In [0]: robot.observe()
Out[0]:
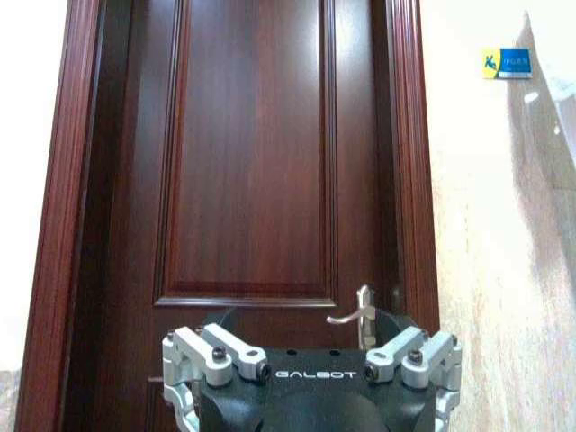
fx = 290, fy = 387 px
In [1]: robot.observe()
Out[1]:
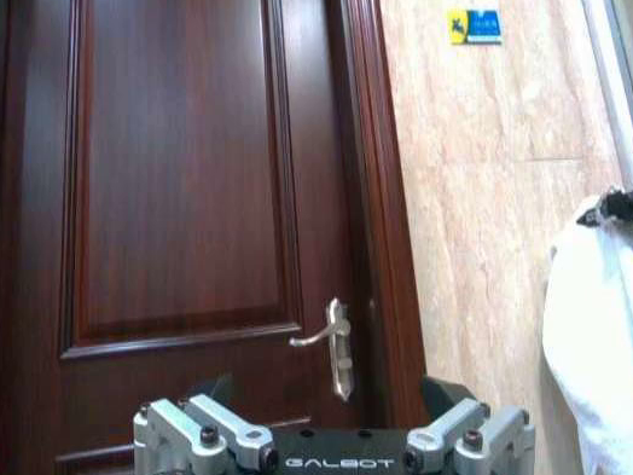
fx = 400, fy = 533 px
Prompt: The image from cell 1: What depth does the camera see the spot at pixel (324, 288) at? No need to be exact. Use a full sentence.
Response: The spot at pixel (324, 288) appears at a camera distance of 787 millimeters.

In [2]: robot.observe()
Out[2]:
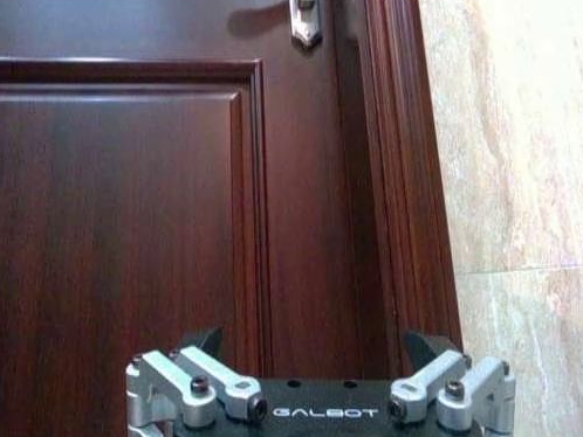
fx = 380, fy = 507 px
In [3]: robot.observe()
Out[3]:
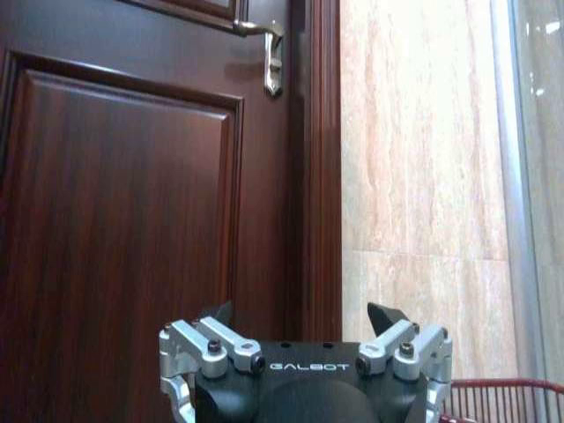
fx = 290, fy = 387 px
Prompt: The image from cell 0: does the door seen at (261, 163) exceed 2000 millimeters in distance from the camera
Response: no

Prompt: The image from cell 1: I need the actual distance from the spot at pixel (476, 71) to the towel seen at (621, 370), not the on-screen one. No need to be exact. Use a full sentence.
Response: distance from the spot at pixel (476, 71) to the towel seen at (621, 370) is roughly 501 millimeters

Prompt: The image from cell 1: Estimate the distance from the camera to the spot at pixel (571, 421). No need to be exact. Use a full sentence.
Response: From the look of it, the spot at pixel (571, 421) is 708 millimeters from the camera.

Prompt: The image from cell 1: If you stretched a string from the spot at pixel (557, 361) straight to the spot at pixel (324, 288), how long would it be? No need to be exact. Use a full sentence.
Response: The 3D distance between the spot at pixel (557, 361) and the spot at pixel (324, 288) comes to 417 millimeters.

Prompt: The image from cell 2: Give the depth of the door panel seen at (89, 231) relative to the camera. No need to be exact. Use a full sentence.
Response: The camera's distance to the door panel seen at (89, 231) comes out to 479 millimeters.

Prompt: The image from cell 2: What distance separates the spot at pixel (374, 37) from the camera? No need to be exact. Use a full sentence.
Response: The depth of the spot at pixel (374, 37) is 471 millimeters.

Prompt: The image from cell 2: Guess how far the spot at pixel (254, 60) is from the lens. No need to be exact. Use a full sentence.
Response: The spot at pixel (254, 60) lies at roughly 554 millimeters from the camera.

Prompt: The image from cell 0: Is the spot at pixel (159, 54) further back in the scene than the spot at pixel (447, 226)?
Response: yes

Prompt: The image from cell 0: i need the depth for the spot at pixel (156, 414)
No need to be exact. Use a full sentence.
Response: The camera is separated from the spot at pixel (156, 414) by 656 millimeters.

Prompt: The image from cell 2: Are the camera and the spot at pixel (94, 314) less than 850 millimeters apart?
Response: yes

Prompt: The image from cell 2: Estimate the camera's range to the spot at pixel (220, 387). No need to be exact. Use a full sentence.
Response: The spot at pixel (220, 387) sits 131 millimeters from the camera.

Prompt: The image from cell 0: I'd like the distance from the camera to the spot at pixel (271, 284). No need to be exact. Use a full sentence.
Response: The camera is separated from the spot at pixel (271, 284) by 714 millimeters.

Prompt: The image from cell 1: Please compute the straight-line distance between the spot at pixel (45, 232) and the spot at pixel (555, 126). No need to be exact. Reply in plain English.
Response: Straight-line distance, the spot at pixel (45, 232) to the spot at pixel (555, 126): 1043 millimeters.

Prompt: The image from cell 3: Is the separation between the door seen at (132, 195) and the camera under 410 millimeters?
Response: no

